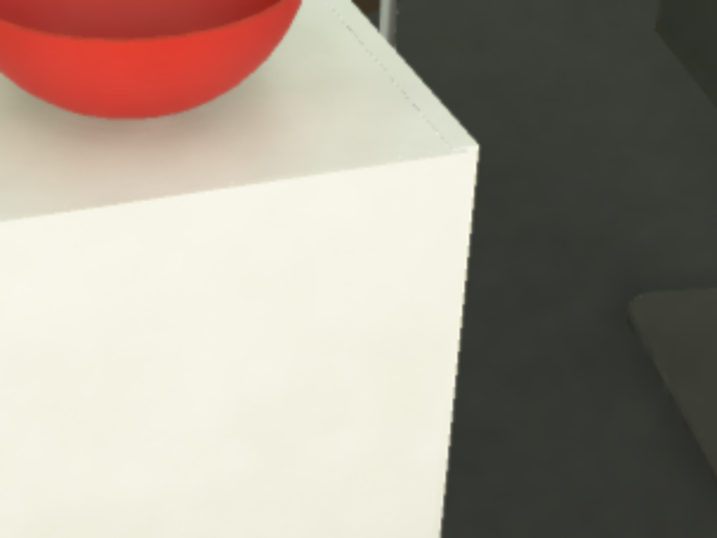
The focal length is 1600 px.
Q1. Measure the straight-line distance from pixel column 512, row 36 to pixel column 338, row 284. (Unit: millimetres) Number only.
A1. 781

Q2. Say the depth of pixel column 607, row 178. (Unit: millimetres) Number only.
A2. 1207

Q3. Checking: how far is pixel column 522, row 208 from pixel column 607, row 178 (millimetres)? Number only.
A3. 83

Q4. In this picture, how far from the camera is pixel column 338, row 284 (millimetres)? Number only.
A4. 666

